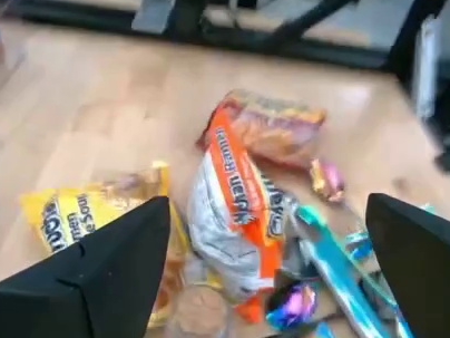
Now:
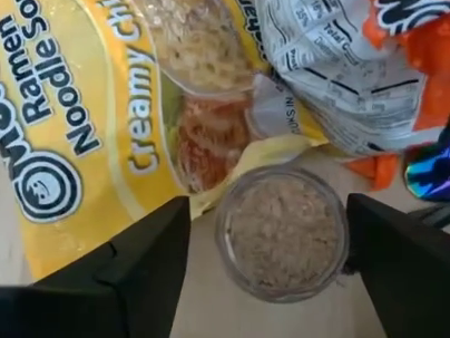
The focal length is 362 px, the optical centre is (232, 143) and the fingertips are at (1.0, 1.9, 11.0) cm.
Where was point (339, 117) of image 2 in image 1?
[225, 269]
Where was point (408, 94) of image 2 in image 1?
[252, 257]
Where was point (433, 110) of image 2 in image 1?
[266, 266]
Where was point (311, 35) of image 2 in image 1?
[211, 228]
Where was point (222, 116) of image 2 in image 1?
[169, 269]
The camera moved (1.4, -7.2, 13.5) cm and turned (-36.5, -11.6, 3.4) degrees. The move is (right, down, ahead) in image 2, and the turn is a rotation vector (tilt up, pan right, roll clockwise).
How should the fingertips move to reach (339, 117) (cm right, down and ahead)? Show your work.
Same point in image 1: (225, 269)
Lens distortion: small
Corrected for the turn = (225, 269) rotated by (36.5, 11.6, -3.4) degrees = (302, 27)
Disparity in y = 27 - 117 = -90 px
Pixels from centre = 27 - 143 = -116 px
Depth = (focal length * move down - pixels from centre * move ahead) / disparity = (362 * (-7.2) - (-116) * 13.5) / (-90) = (-2606.4 - (-1566)) / (-90) = -1040.4 / (-90) = 11.6 cm
Right of the camera = (x - centre x) * depth / focal length = (339 - 232) * 11.6 / 362 = 3.4 cm
Down from the camera = (y - centre y) * depth / focal length = (117 - 143) * 11.6 / 362 = -0.8 cm
From the fingertips = (right, down, depth) - fingertips = (3.4, -0.8, 11.6) - (1.0, 1.9, 11.0) = (2.4, -2.7, 0.6) cm
Would the fingertips close on that exact spot? no
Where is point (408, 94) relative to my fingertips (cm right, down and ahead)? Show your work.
Same point in image 1: (252, 257)
Lens distortion: small
Corrected for the turn = (252, 257) rotated by (36.5, 11.6, -3.4) degrees = (330, 13)
Disparity in y = 13 - 94 = -81 px
Pixels from centre = 13 - 143 = -130 px
Depth = (focal length * move down - pixels from centre * move ahead) / disparity = (362 * (-7.2) - (-130) * 13.5) / (-81) = (-2606.4 - (-1755)) / (-81) = -851.4 / (-81) = 10.5 cm
Right of the camera = (x - centre x) * depth / focal length = (408 - 232) * 10.5 / 362 = 5.1 cm
Down from the camera = (y - centre y) * depth / focal length = (94 - 143) * 10.5 / 362 = -1.4 cm
From the fingertips = (right, down, depth) - fingertips = (5.1, -1.4, 10.5) - (1.0, 1.9, 11.0) = (4.1, -3.3, -0.5) cm
Would the fingertips close on that exact spot? no
